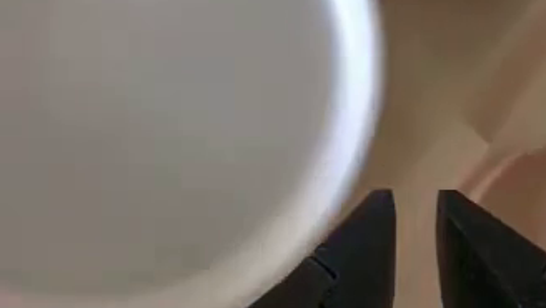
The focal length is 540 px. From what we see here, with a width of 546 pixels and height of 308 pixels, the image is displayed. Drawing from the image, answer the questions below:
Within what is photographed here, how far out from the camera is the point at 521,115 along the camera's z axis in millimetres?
373

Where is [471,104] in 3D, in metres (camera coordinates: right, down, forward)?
(0.143, -0.036, 0.371)

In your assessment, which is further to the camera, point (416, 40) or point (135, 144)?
point (416, 40)

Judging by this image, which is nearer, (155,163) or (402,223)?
(155,163)

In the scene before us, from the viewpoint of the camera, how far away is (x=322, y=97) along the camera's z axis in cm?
20.7

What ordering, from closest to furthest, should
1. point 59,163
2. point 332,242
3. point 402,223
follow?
point 332,242
point 59,163
point 402,223

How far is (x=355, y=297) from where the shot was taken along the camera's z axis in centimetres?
6.4

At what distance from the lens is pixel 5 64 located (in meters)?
0.20

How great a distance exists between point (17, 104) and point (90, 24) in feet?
0.12

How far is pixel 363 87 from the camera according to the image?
0.624ft

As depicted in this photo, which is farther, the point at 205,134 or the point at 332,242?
the point at 205,134

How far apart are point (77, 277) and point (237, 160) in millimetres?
66

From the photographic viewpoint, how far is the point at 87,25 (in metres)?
0.20

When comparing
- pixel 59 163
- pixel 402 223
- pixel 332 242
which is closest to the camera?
pixel 332 242

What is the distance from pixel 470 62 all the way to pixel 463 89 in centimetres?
2.1

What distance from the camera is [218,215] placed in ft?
0.67

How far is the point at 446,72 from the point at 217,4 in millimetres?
217

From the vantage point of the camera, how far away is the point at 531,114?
1.228 feet

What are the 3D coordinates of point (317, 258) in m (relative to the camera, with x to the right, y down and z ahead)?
(0.006, 0.014, 0.074)

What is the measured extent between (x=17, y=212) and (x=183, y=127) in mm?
60

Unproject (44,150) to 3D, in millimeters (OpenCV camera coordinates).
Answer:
(-77, -2, 202)

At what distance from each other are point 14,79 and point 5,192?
0.127ft

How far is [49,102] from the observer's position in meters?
0.20
